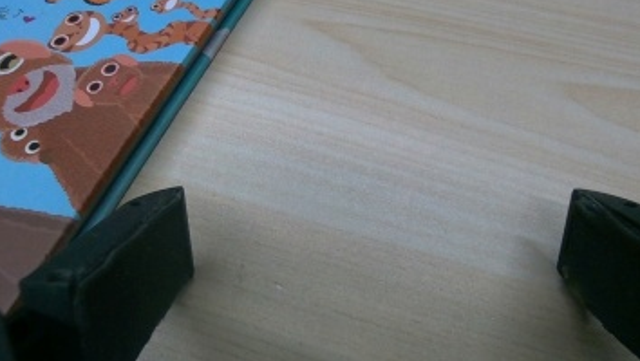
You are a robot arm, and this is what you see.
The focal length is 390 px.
the book located at (x=56, y=78) z distance from camera: 4.5 in
shallower of the spot at (x=150, y=313) and the spot at (x=494, y=49): The spot at (x=150, y=313)
the spot at (x=490, y=271) z distance from camera: 3.7 in
depth to the spot at (x=501, y=147): 4.3 in
the spot at (x=187, y=141) camera depth: 4.5 in
